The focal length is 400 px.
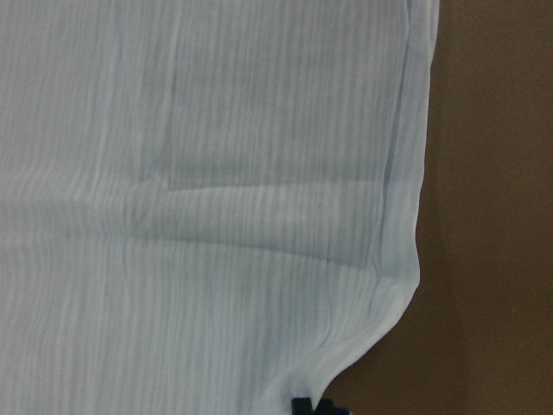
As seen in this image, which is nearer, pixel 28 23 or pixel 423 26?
pixel 423 26

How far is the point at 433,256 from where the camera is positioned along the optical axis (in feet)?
0.62

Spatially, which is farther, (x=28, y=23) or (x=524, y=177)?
(x=28, y=23)

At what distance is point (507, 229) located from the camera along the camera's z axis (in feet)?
0.61

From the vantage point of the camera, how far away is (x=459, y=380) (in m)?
0.18

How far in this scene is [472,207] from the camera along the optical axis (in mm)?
188

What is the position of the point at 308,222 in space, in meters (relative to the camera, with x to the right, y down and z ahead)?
(0.015, 0.008, 0.195)

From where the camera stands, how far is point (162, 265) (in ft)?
0.67

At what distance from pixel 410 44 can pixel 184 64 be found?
0.12m

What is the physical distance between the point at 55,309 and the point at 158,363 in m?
0.06

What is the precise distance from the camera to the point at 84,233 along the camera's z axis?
21.1 cm

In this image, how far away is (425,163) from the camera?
0.631 feet

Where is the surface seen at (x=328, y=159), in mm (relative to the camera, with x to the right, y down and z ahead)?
(25, -23, 198)

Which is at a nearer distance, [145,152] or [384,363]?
[384,363]

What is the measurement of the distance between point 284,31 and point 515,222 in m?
0.15

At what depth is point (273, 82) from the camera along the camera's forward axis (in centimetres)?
20.5

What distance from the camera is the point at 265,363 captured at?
195 mm

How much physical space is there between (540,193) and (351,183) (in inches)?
3.42

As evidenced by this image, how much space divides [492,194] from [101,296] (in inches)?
7.92

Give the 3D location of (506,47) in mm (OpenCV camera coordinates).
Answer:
(110, -76, 192)

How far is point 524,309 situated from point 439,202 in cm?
6.2
